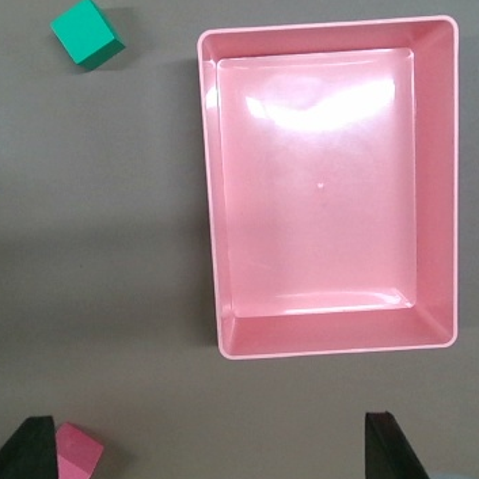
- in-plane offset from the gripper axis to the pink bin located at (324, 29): right by 9 cm; up by 21 cm
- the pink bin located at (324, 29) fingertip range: 42 cm
